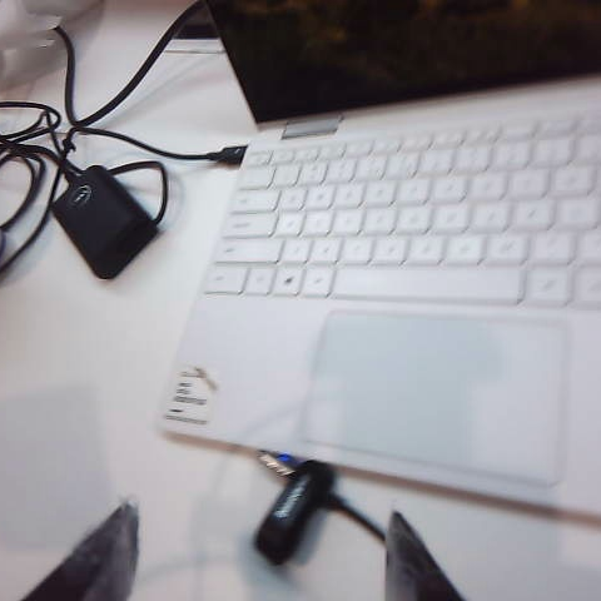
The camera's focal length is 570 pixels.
the tiny black charger plug at pixel (308,488) lateral offset from the fingertips ... 0.4 cm to the right
jaw tips to the tiny black charger plug at pixel (308,488) forward along the approach axis ... 10.9 cm
